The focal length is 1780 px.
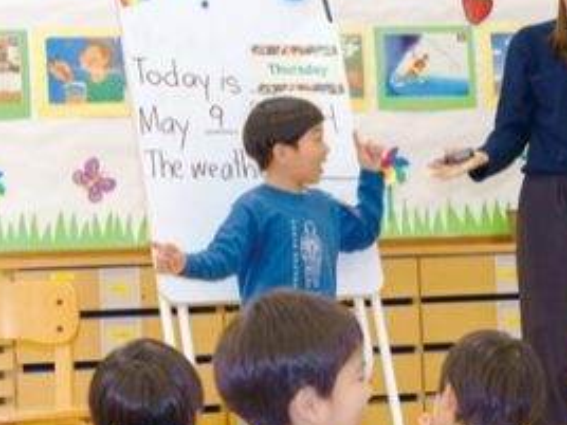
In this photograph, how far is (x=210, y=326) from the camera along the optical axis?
5.84 meters

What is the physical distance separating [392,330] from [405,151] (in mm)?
724

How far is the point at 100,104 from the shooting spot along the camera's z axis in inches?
237

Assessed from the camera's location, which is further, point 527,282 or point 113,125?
point 113,125

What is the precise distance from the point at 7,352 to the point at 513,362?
2858 millimetres

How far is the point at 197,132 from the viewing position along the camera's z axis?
490 centimetres

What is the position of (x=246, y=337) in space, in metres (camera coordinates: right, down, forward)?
(-0.05, 0.17, 2.48)

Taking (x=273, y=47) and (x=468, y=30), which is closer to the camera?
(x=273, y=47)

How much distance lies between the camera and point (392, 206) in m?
6.22

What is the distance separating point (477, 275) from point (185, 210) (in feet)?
4.84

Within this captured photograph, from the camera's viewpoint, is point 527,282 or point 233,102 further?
point 233,102

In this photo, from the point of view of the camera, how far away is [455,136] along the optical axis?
20.8ft

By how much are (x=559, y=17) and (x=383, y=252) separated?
1.78 meters

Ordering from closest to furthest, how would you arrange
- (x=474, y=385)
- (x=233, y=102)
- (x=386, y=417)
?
(x=474, y=385), (x=233, y=102), (x=386, y=417)

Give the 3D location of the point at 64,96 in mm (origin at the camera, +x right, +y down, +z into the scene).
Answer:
(-734, -391, 6008)

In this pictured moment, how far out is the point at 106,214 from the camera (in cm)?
599

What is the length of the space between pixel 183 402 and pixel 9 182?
295 centimetres

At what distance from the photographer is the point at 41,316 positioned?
4.86m

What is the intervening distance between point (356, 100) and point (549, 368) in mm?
2325

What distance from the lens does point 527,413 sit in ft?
10.3

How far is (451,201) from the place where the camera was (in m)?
6.24

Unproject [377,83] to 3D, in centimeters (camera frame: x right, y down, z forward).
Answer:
(33, -46, 626)

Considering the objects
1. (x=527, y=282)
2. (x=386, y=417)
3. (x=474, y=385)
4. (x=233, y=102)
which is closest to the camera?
(x=474, y=385)
